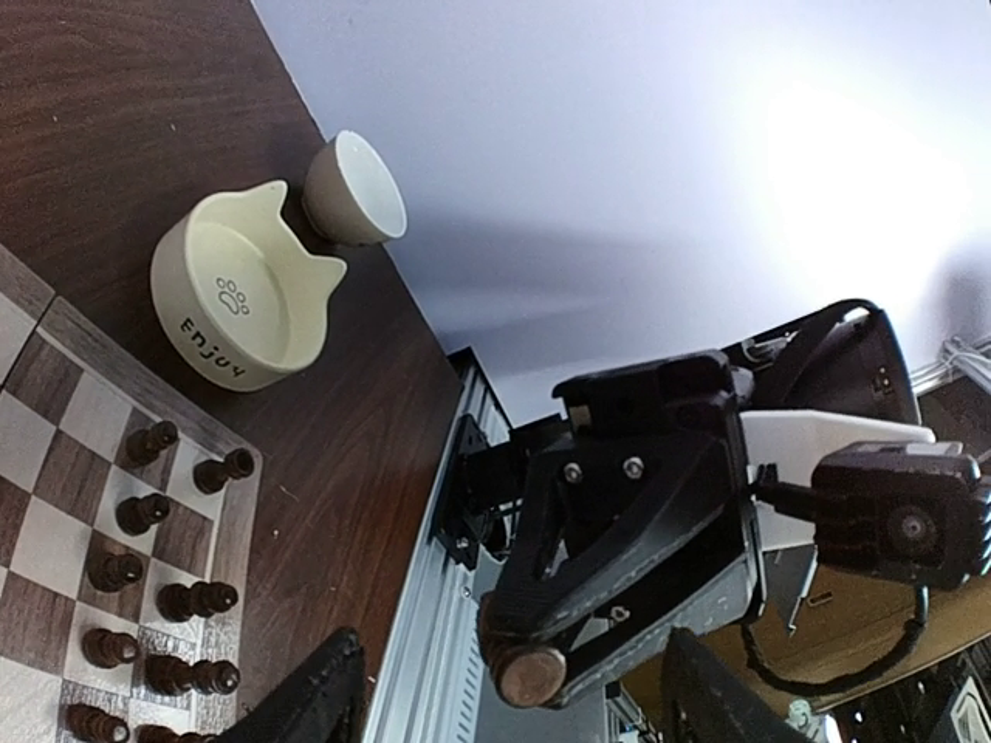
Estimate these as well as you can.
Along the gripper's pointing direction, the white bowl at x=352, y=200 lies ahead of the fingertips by 15 inches.
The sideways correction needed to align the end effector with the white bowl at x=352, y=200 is 5 inches to the left.
